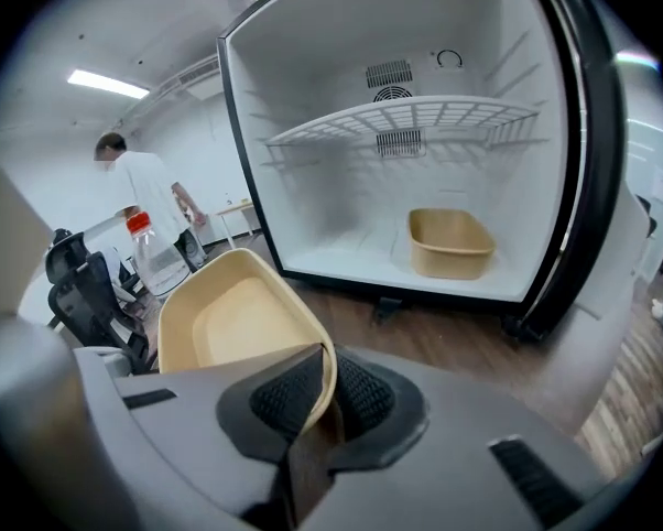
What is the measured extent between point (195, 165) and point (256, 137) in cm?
391.6

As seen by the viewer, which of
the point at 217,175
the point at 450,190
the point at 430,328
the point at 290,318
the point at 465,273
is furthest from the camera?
the point at 217,175

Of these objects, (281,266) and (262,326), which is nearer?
(262,326)

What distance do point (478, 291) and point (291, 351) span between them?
0.746ft

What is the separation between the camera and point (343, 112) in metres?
0.156

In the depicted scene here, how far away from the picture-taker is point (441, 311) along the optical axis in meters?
0.225

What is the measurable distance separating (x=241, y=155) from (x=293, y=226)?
151 mm

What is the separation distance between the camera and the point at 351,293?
29.7 centimetres

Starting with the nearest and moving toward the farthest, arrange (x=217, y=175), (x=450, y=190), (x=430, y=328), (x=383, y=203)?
(x=430, y=328) → (x=450, y=190) → (x=383, y=203) → (x=217, y=175)

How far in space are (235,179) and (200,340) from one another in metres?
3.604

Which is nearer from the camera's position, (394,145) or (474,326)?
(474,326)

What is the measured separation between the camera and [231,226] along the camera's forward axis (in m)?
3.221

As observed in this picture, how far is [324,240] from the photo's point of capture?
0.369 meters

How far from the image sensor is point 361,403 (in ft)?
0.246

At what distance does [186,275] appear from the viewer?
0.616 ft

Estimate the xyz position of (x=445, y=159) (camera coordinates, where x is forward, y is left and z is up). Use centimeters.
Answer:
(25.8, -22.5, 21.0)

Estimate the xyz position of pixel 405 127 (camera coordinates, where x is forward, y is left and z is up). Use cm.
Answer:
(23.7, -13.5, 25.2)

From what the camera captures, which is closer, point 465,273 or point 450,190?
point 465,273

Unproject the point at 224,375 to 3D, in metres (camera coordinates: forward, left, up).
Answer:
(0.060, 0.049, -0.050)

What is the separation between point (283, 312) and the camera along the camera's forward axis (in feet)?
0.477

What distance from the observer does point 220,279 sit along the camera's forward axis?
0.158 m

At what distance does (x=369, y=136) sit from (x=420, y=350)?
1.323ft

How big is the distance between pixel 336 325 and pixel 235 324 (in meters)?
0.146
